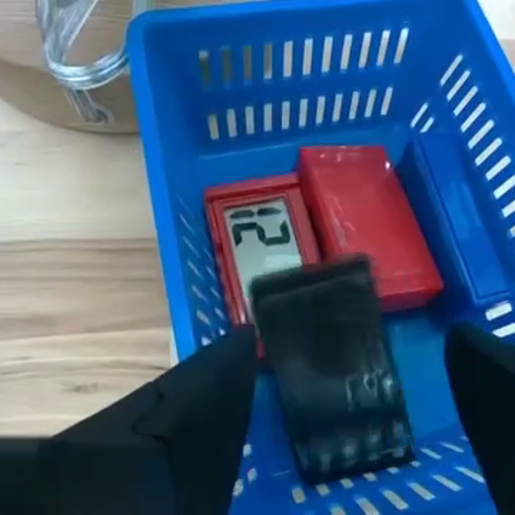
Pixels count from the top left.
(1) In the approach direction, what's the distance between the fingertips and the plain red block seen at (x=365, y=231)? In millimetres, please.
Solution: 55 mm
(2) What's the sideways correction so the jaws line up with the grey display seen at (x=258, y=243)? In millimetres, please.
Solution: left: 30 mm
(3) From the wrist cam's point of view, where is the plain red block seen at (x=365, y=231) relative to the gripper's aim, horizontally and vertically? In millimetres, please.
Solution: right: 7 mm, up: 12 mm
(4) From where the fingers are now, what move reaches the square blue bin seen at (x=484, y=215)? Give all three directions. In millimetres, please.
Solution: right: 47 mm, up: 17 mm, forward: 57 mm
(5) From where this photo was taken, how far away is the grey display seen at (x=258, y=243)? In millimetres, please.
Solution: 161 mm
